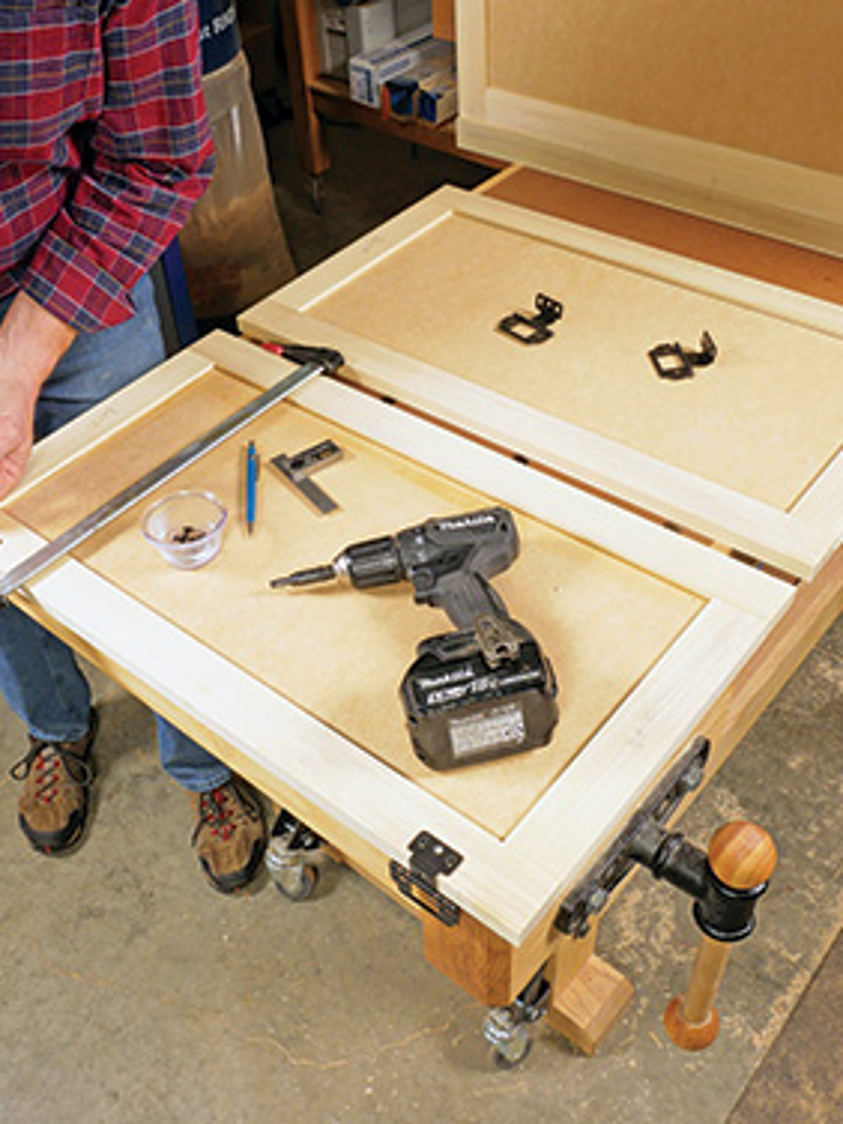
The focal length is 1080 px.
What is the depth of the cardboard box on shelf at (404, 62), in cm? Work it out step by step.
Opposite edges: (351, 99), (434, 36)
Actual span across the line of sight ≈ 25.7 cm
Span in pixels = sqrt((434 - 351)^2 + (99 - 36)^2) = 104 px
Distance from the camera = focal length * actual span / span in pixels = 1080 * 25.7 / 104 = 266.9 cm
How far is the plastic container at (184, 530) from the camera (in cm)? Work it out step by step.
Opposite edges: (141, 527), (225, 527)
Actual span across the line of sight ≈ 8.6 cm
Span in pixels = 225 - 141 = 84 px
Distance from the camera = focal length * actual span / span in pixels = 1080 * 8.6 / 84 = 110.6 cm
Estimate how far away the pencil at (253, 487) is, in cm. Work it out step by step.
Opposite edges: (254, 441), (249, 534)
Actual span across the line of sight ≈ 9.9 cm
Span in pixels = sqrt((254 - 249)^2 + (534 - 441)^2) = 93 px
Distance from the camera = focal length * actual span / span in pixels = 1080 * 9.9 / 93 = 115.0 cm
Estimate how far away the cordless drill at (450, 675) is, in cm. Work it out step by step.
Opposite edges: (269, 587), (516, 526)
Actual span across the line of sight ≈ 20.2 cm
Span in pixels = sqrt((516 - 269)^2 + (587 - 526)^2) = 254 px
Distance from the camera = focal length * actual span / span in pixels = 1080 * 20.2 / 254 = 85.9 cm
